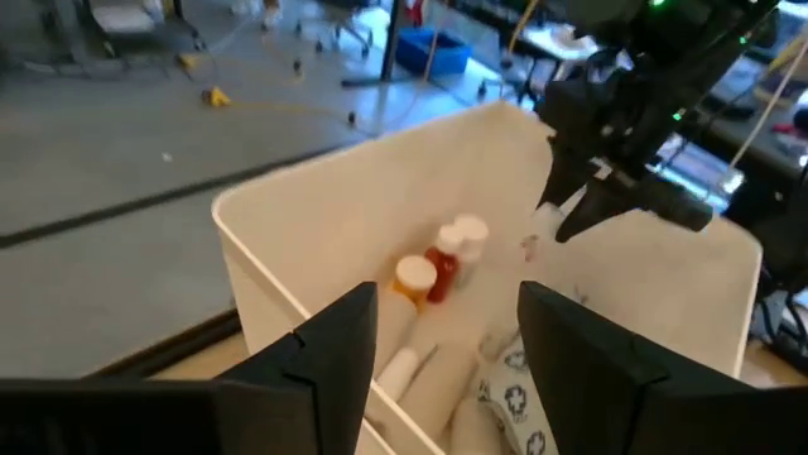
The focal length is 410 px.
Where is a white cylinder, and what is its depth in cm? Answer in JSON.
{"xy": [433, 396], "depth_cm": 38.0}
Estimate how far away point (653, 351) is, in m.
0.07
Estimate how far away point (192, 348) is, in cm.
39.5
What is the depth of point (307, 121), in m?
2.38
